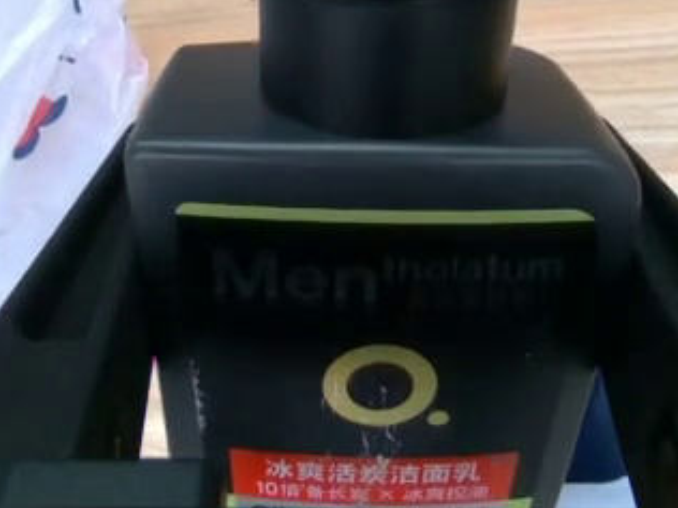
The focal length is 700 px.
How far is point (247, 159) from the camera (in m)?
0.082
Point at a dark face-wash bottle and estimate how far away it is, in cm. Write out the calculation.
Position in the image: (385, 183)
Endpoints: (143, 110), (638, 184)
Span in the image = sqrt((638 - 143)^2 + (184 - 110)^2) = 501 px
Real span ≈ 6.2 cm
Depth = focal length * real span / span in the image = 700 * 6.2 / 501 = 8.7 cm
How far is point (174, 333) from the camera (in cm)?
9.2
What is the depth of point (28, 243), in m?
0.239
